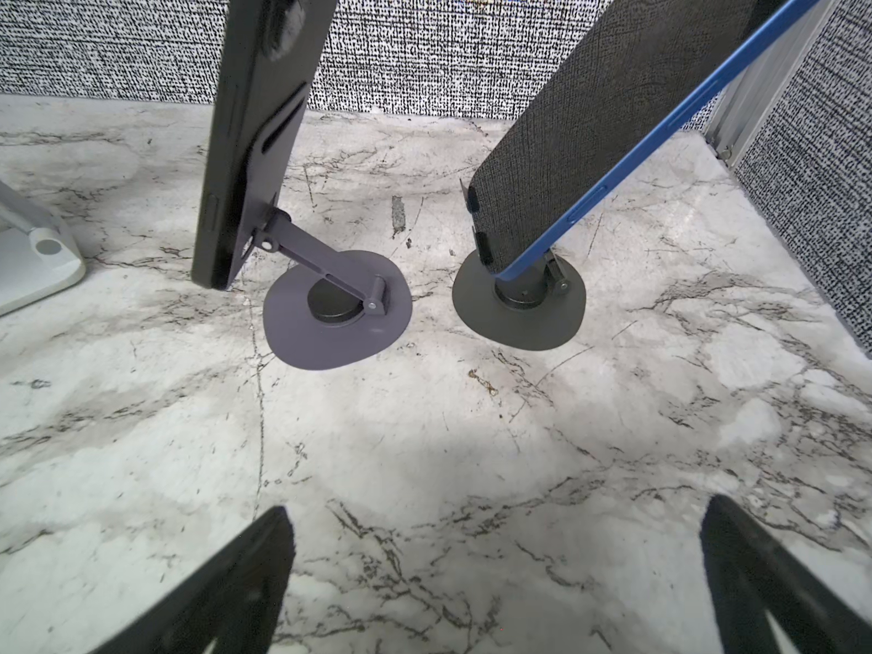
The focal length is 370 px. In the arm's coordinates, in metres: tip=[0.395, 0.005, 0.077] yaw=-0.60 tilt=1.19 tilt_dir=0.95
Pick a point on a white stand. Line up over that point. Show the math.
White stand: pixel (36, 256)
Where the gripper would land: (462, 576)
Offset right in the image: about -0.237 m
Offset up in the image: about 0.136 m
Image right, in the arm's axes = (cos(yaw), sin(yaw)) = (cos(-0.60), sin(-0.60)) = (0.825, -0.565)
Image up, in the arm's axes = (-sin(yaw), cos(yaw)) = (0.565, 0.825)
Move = offset right * image right + offset up * image up = -0.237 * (0.825, -0.565) + 0.136 * (0.565, 0.825) = (-0.119, 0.246) m
Goal = tip + move = (0.395, 0.005) + (-0.119, 0.246) = (0.276, 0.251) m
Length of the move = sqrt((-0.119)^2 + 0.246^2) = 0.273 m
Lined up before moving (within 0.02 m)? 0.273 >= 0.02, so no
